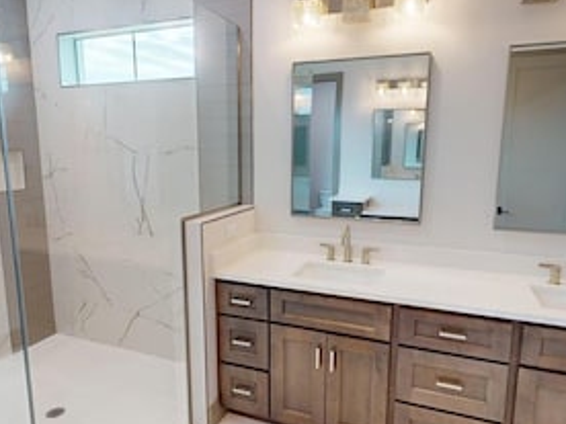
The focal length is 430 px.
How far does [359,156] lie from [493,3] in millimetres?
932

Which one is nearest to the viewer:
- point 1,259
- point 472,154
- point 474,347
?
point 474,347

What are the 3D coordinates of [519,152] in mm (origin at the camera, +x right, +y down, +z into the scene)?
(1119, -283, 2070)

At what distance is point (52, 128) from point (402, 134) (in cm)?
214

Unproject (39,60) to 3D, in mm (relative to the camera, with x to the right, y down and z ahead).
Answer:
(-1594, -991, 2748)

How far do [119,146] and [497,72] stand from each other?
220 cm

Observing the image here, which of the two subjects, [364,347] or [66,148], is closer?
[364,347]

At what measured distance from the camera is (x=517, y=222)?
212 cm

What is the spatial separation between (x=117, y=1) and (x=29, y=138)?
1.02m

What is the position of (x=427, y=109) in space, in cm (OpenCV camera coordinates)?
(73, -52, 220)

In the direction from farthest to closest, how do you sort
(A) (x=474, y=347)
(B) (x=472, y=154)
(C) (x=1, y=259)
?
(C) (x=1, y=259), (B) (x=472, y=154), (A) (x=474, y=347)

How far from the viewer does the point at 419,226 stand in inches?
91.1

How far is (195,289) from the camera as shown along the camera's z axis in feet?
6.98

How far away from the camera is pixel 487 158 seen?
84.3 inches

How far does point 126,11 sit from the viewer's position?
2664 mm

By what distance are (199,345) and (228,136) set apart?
4.03 ft

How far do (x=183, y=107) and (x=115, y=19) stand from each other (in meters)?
0.72

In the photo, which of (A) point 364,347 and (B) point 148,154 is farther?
(B) point 148,154

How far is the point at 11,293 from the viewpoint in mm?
2532

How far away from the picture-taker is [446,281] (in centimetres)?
210

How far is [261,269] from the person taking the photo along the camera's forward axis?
224 cm

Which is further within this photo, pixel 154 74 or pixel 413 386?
pixel 154 74

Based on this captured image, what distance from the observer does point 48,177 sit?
2673 mm
